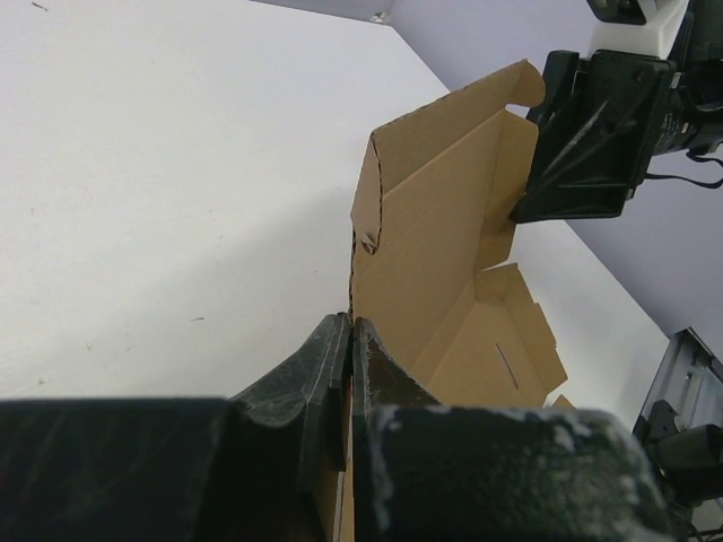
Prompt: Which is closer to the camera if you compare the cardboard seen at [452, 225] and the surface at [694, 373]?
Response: cardboard seen at [452, 225]

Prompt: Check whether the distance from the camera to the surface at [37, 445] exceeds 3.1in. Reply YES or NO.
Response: NO

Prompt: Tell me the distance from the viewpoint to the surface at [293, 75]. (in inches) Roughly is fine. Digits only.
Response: 21

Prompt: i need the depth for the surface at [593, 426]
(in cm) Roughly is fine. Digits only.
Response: 3

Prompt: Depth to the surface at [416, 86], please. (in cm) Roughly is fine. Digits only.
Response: 70

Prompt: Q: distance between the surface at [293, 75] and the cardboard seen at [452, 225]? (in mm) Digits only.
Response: 378

